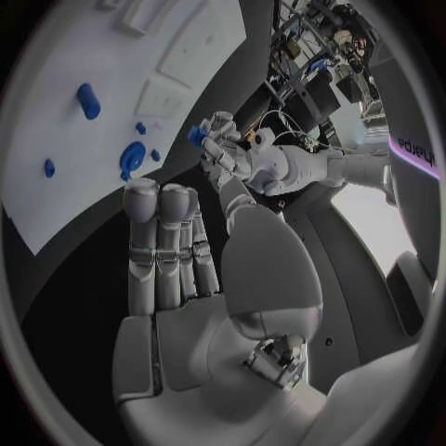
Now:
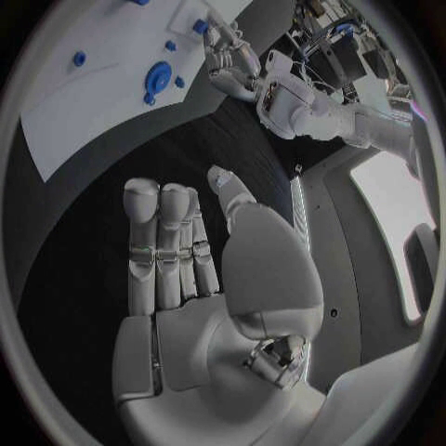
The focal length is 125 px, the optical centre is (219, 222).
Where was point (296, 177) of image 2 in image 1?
[280, 213]
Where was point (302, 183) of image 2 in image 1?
[286, 217]
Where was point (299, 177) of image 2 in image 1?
[283, 213]
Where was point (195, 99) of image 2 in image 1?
[174, 162]
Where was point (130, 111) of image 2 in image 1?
[108, 190]
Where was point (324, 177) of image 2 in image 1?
[307, 209]
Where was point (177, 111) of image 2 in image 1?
[156, 177]
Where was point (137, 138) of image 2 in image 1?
[118, 208]
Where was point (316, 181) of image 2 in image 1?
[299, 214]
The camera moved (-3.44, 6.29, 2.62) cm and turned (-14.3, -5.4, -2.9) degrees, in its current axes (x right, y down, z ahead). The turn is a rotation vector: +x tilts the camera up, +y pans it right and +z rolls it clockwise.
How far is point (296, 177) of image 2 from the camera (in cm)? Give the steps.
Same point in image 1: (280, 213)
Lens distortion: too large to triangulate
Depth by eye ≈ 233.5 cm
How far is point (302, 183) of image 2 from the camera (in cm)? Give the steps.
Same point in image 1: (286, 217)
Lens distortion: too large to triangulate
Depth by eye ≈ 211.6 cm
